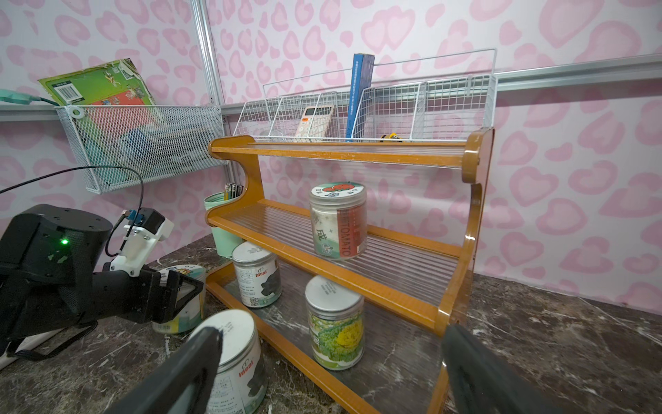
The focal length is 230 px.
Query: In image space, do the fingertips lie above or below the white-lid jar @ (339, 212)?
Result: below
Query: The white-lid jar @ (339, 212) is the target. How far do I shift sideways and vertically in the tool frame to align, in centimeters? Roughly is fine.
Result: right: 1cm, down: 5cm
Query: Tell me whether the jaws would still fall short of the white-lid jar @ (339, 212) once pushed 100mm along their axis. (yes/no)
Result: yes
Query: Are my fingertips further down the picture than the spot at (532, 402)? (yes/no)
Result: no
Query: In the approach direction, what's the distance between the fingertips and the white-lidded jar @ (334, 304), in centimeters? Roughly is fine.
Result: approximately 16cm
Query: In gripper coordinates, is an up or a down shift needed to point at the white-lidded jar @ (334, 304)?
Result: down
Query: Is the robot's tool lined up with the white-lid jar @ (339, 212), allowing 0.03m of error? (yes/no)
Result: no
